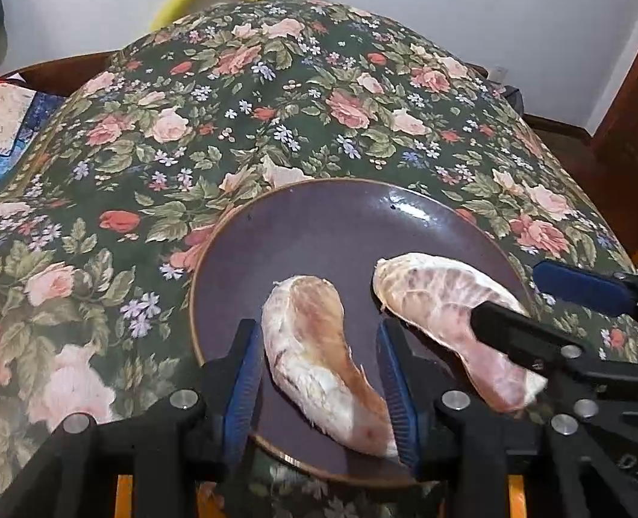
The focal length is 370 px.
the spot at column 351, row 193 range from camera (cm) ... 24.7
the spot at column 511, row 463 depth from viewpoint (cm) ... 6.4
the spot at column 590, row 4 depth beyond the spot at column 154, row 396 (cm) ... 95.5
